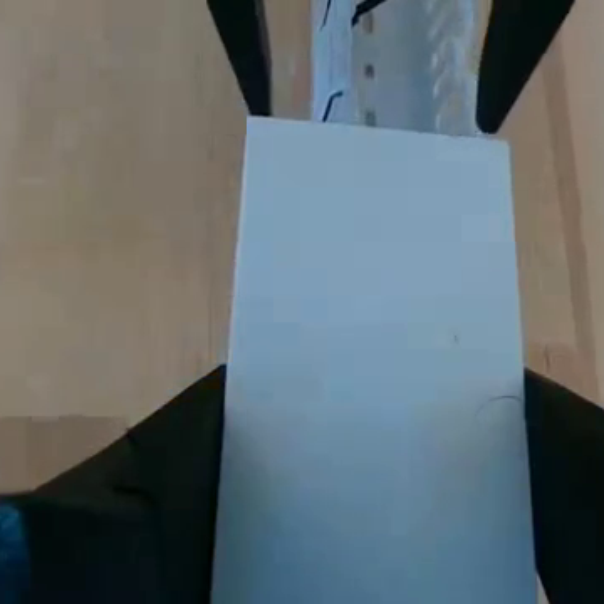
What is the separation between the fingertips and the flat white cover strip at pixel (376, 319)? About 2.6 centimeters.
